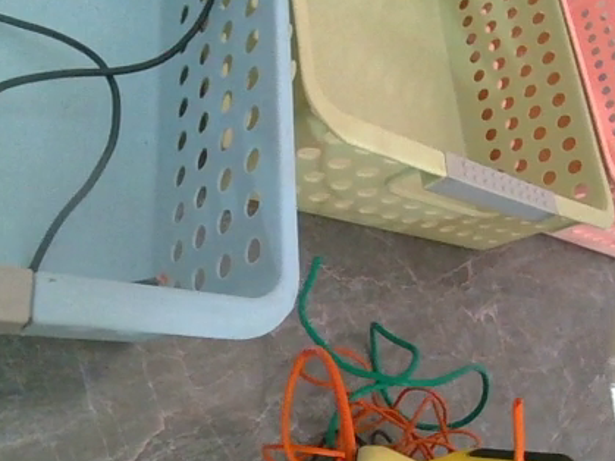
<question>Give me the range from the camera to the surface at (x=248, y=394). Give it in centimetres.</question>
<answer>23.0 centimetres.</answer>
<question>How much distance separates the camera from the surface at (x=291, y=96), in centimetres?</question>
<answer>17.9 centimetres.</answer>
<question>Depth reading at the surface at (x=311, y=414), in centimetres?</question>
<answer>24.4 centimetres.</answer>
